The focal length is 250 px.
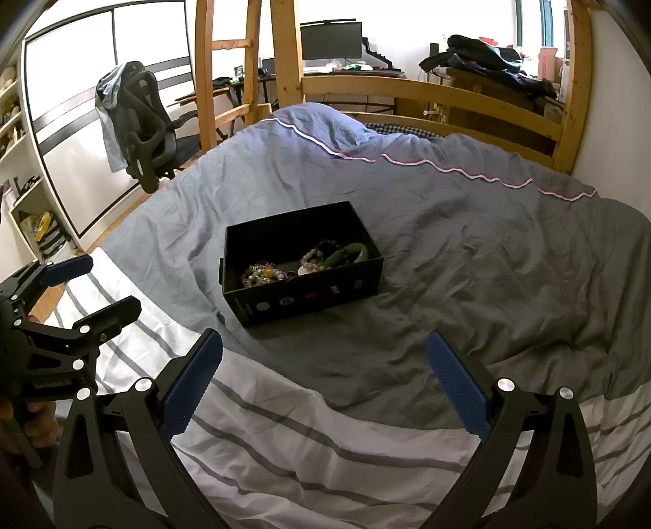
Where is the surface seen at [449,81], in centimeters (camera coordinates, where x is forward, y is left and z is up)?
(66.0, -45.6, 67.2)

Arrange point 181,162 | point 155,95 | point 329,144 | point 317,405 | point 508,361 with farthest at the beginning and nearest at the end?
point 181,162
point 155,95
point 329,144
point 508,361
point 317,405

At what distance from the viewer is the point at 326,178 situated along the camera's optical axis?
0.489m

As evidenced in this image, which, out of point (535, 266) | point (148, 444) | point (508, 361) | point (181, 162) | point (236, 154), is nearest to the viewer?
point (148, 444)

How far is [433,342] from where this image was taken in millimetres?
100

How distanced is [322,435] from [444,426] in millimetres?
124

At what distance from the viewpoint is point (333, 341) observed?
0.266 m

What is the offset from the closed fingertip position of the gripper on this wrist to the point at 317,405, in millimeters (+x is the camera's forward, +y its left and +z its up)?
(62, 8, -85)

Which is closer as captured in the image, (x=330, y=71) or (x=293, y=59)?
(x=293, y=59)

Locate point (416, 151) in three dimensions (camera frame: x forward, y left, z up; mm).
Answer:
(540, -218, 271)

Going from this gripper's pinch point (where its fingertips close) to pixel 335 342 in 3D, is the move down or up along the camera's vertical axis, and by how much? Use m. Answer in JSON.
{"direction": "down", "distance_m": 0.049}

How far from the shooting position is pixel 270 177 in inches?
18.53

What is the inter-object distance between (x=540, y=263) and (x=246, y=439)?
16.78 inches

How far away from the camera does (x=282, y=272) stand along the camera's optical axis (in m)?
0.336

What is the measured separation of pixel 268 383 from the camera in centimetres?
20.6

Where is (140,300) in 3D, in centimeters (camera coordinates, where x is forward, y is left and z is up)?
(27.6, 25.4, -5.0)

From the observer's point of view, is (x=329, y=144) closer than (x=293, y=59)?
Yes

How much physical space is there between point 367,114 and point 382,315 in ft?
2.523

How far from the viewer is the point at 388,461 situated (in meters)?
0.155

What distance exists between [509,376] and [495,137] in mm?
827

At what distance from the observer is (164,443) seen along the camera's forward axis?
0.138ft

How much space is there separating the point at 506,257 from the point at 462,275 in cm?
8.7

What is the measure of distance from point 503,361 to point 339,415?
0.190m

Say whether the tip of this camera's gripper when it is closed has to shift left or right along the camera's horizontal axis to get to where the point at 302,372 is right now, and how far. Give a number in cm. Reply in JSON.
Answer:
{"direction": "left", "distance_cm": 2.5}

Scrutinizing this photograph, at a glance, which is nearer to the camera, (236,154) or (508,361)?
(508,361)

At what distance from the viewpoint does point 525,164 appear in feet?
1.524

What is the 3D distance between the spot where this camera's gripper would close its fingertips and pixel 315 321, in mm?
159
